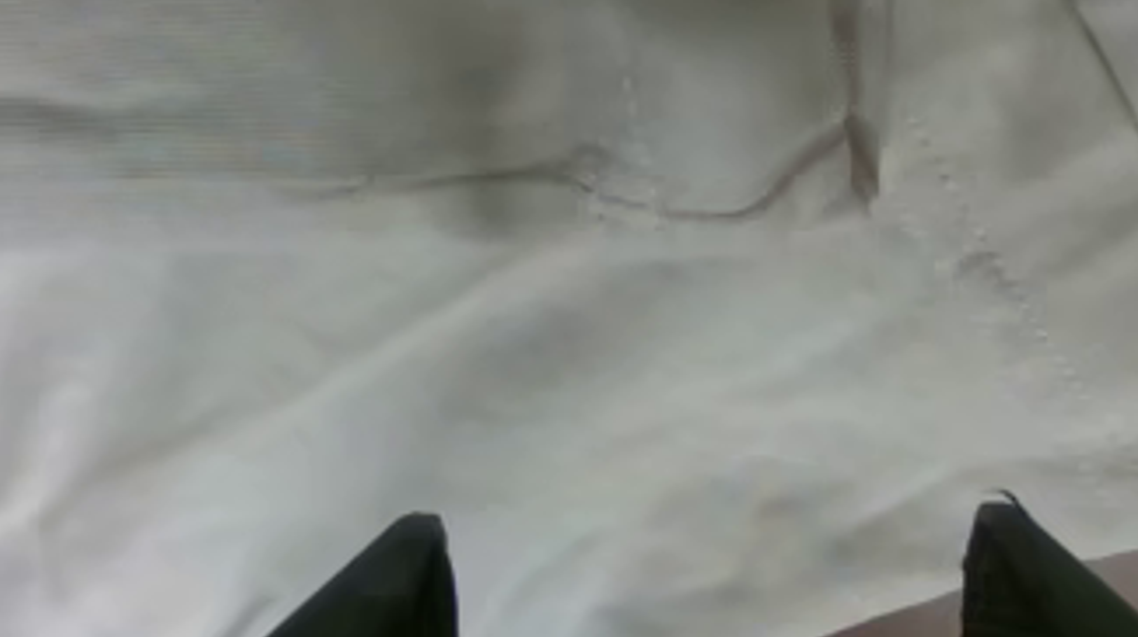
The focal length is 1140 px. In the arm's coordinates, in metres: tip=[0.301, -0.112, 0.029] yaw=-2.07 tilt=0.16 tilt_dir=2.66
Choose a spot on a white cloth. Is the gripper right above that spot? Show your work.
White cloth: pixel (614, 229)
Spot straight below the gripper: (700, 281)
Gap right in the picture ≈ -0.009 m
Gap up in the picture ≈ 0.010 m
Picture right, in the arm's axes = (cos(yaw), sin(yaw)) = (cos(-2.07), sin(-2.07)) = (-0.479, -0.878)
Picture up, in the arm's axes = (-sin(yaw), cos(yaw)) = (0.878, -0.479)
Move = gap right * picture right + gap up * picture up = -0.009 * (-0.479, -0.878) + 0.010 * (0.878, -0.479) = (0.013, 0.003) m
Goal = tip + move = (0.301, -0.112) + (0.013, 0.003) = (0.314, -0.109) m
Distance to move = sqrt(0.013^2 + 0.003^2) = 0.013 m
Lined up (within 0.02 m)? 0.013 < 0.02, so yes
